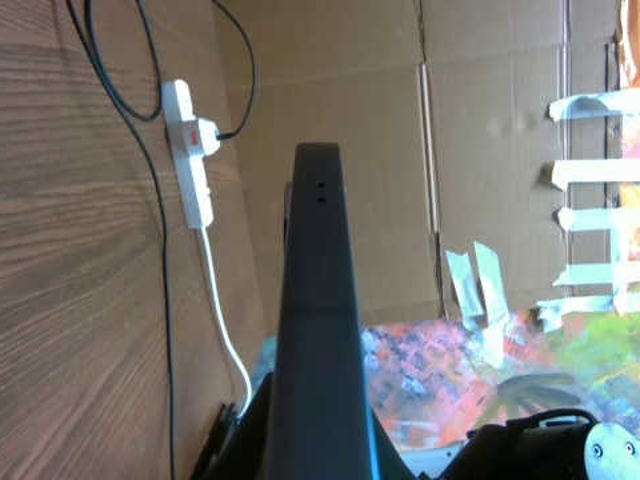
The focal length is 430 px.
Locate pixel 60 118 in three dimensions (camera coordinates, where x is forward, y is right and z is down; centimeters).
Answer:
(35.9, -21.7, -10.2)

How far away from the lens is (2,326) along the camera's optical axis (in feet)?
0.898

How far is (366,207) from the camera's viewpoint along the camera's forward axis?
102.1 cm

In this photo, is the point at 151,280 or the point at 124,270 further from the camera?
the point at 151,280

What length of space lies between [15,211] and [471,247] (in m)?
0.938

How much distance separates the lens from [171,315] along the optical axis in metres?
0.533

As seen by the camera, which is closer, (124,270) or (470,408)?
(124,270)

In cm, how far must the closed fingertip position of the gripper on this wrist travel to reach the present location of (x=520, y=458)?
24.5

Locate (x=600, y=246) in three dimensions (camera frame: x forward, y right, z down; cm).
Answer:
(103.1, 67.1, 1.4)

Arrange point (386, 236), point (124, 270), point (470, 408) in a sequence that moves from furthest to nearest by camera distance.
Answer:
point (470, 408) → point (386, 236) → point (124, 270)

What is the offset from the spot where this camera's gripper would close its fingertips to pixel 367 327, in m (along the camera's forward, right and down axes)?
(0.995, 0.120, 0.186)

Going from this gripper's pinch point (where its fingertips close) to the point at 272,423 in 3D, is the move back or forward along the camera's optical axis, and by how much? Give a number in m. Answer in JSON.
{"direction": "back", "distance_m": 0.028}

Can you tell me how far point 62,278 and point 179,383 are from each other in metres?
0.246

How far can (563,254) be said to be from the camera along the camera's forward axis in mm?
1037

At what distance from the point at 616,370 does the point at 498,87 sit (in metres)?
0.779

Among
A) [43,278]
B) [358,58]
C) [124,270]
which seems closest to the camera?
[43,278]

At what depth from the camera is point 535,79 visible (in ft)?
3.109

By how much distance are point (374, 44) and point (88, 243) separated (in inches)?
30.53

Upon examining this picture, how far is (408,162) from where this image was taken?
3.266 feet

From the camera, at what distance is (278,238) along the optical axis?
3.415 feet

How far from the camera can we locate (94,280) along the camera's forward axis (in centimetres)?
37.9

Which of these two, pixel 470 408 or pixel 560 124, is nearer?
pixel 560 124

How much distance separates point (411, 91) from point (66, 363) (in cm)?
85.8

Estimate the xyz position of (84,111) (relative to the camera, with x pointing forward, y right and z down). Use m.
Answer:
(0.396, -0.217, -0.119)

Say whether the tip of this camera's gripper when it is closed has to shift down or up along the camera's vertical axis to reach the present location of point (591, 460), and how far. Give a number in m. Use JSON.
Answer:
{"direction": "down", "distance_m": 0.087}

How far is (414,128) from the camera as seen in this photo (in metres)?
0.978

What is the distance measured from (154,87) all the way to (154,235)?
20.0 cm
